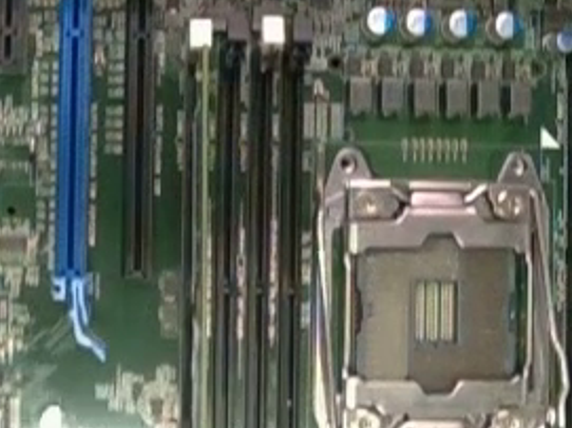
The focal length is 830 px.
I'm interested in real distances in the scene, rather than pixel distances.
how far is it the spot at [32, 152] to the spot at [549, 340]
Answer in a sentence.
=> The spot at [549, 340] lies at a distance from the spot at [32, 152] of about 17.7 centimeters.
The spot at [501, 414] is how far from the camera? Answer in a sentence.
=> Judging by eye, the spot at [501, 414] is 28.0 centimeters from the camera.
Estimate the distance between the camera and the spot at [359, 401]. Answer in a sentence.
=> The camera is separated from the spot at [359, 401] by 27.1 centimeters.
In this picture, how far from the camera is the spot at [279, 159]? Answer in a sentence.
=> From the viewpoint of this photo, the spot at [279, 159] is 26.8 centimeters away.
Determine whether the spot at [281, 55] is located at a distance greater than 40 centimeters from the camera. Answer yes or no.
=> no
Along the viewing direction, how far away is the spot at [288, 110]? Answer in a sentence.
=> The camera sees the spot at [288, 110] at a depth of 26.8 centimeters.
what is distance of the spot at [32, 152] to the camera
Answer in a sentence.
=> The depth of the spot at [32, 152] is 25.7 centimeters.
